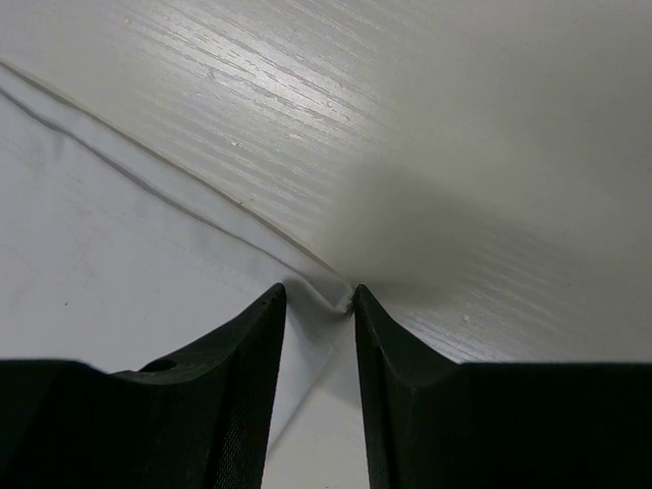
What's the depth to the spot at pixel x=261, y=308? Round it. 12cm.
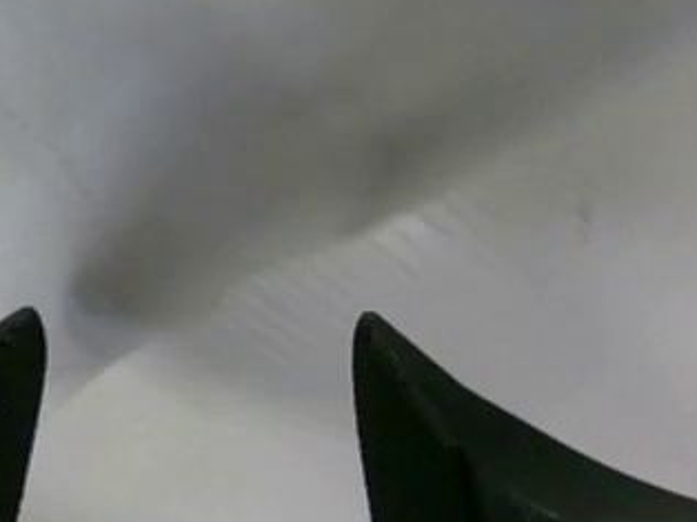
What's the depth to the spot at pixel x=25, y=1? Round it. 13cm.
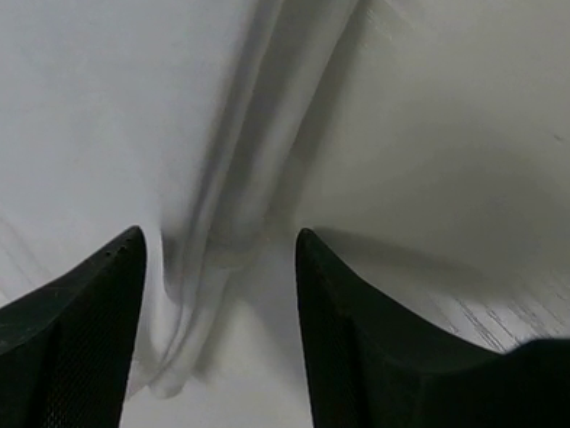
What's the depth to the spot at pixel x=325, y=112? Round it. 13cm.
